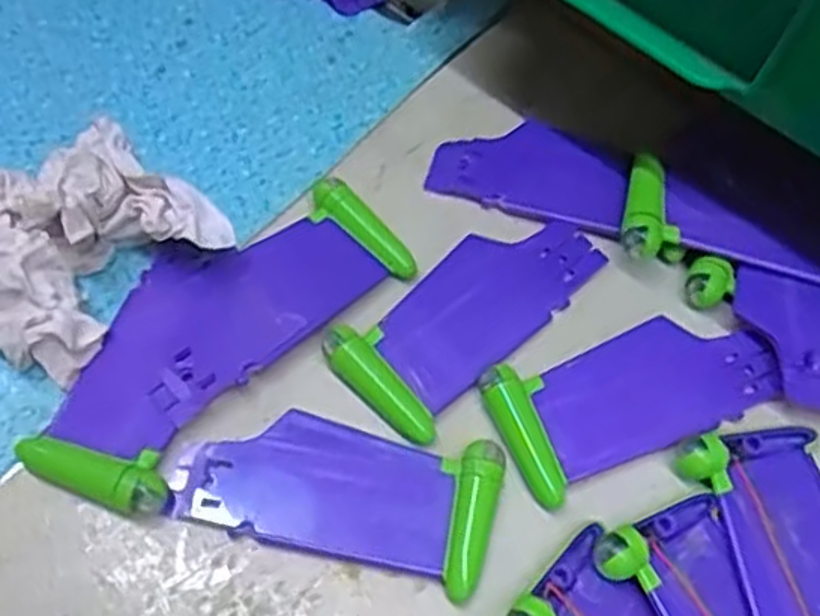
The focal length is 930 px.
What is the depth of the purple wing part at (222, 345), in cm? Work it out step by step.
Opposite edges: (45, 482), (356, 193)
True size: about 12.9 cm
Size in pixels = sqrt((356 - 45)^2 + (482 - 193)^2) = 425 px
Depth = focal length * true size / size in pixels = 930 * 12.9 / 425 = 28.2 cm
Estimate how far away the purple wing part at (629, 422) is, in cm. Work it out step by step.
Opposite edges: (512, 460), (757, 336)
True size: about 8.3 cm
Size in pixels = sqrt((757 - 512)^2 + (460 - 336)^2) = 275 px
Depth = focal length * true size / size in pixels = 930 * 8.3 / 275 = 28.1 cm
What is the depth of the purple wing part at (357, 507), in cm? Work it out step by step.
Opposite edges: (182, 456), (488, 551)
True size: about 9.0 cm
Size in pixels = sqrt((488 - 182)^2 + (551 - 456)^2) = 320 px
Depth = focal length * true size / size in pixels = 930 * 9.0 / 320 = 26.2 cm
